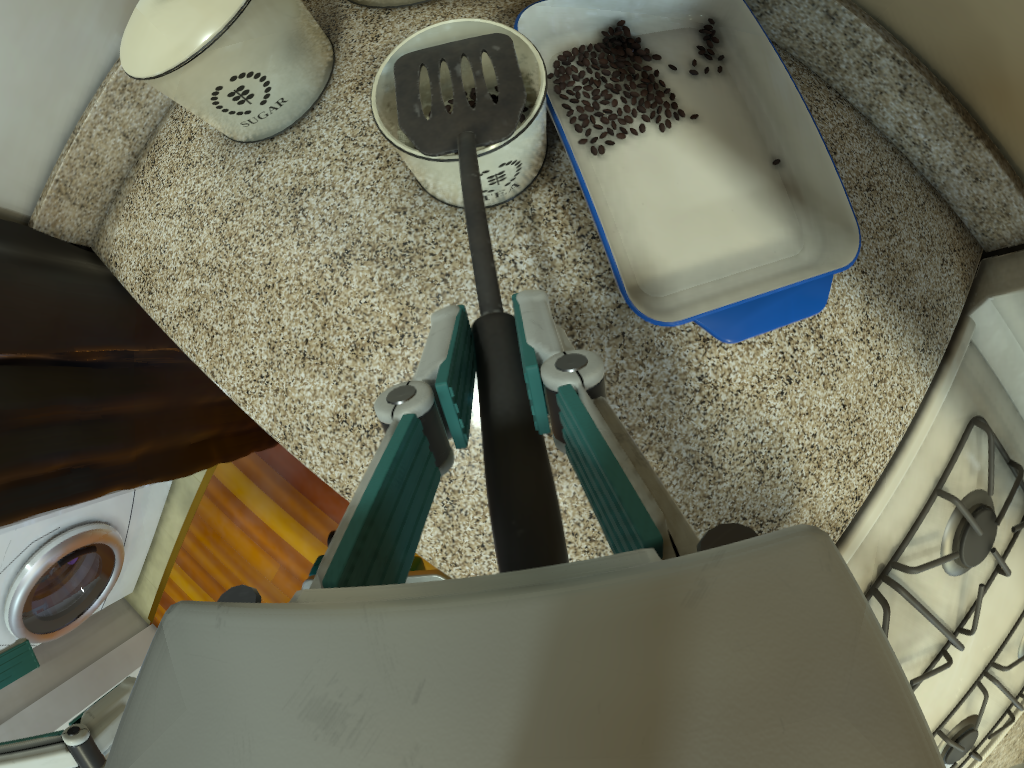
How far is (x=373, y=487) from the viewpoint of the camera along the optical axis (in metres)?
0.100

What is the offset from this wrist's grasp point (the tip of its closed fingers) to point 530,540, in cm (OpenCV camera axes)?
(1.2, 6.6, -1.5)

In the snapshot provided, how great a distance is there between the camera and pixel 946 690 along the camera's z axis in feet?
1.253

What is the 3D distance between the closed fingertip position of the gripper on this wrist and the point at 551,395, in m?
0.052

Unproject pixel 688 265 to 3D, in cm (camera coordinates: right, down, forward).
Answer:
(14.6, -9.8, 37.3)

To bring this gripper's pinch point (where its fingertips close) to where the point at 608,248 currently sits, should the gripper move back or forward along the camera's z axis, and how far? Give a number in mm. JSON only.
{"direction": "forward", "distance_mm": 152}

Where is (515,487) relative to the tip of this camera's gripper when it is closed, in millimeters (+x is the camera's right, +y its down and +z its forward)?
(7, 49, -10)

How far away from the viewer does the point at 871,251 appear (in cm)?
36.3

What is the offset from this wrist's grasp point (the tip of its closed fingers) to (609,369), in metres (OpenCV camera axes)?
(0.086, 0.002, 0.216)

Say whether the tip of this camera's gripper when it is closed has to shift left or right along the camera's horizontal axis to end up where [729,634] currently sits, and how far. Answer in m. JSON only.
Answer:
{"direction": "right", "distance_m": 0.028}

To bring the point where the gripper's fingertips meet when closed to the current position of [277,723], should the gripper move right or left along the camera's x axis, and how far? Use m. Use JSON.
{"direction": "left", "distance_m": 0.020}

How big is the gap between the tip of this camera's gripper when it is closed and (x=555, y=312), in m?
0.225

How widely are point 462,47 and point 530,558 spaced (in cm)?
28.9

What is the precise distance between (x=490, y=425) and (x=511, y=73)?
0.207 m

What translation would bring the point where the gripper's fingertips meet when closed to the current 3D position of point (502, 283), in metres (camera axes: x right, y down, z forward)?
(-0.002, -0.069, 0.219)

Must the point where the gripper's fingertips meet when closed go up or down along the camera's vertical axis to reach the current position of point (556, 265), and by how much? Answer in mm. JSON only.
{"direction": "up", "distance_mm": 84}

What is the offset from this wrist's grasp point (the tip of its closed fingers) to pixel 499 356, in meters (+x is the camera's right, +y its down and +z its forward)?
(0.002, 0.003, 0.005)

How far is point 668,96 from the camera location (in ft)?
1.199

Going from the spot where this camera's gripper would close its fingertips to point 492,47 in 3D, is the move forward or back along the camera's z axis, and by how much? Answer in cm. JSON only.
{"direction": "forward", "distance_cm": 7.6}
